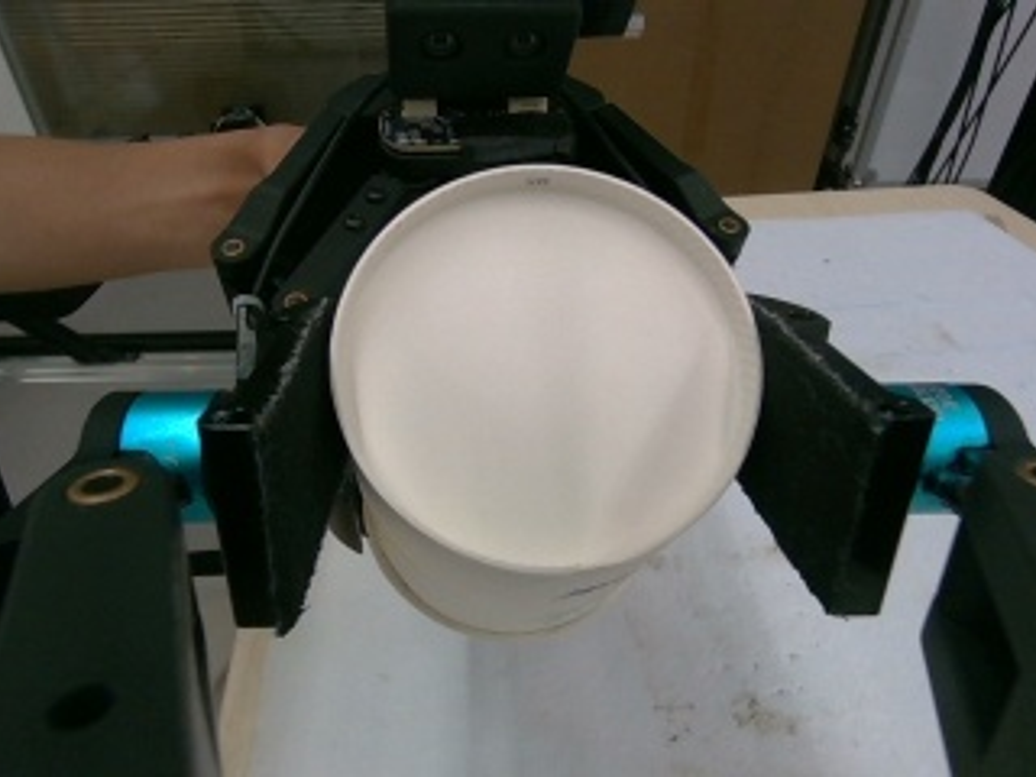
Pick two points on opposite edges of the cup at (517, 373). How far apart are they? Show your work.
Physical size ≈ 5.4 cm
Edges: (389, 227), (664, 541)
Apparent size = sqrt((664 - 389)^2 + (541 - 227)^2) = 417 px
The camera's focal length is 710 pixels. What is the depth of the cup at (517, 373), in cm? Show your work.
Depth = focal length * physical size / apparent size = 710 * 5.4 / 417 = 9.2 cm
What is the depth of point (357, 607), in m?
0.280
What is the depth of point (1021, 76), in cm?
139.0
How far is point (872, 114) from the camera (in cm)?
185.6
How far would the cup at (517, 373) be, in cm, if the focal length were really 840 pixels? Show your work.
Depth = focal length * physical size / apparent size = 840 * 5.4 / 417 = 10.9 cm
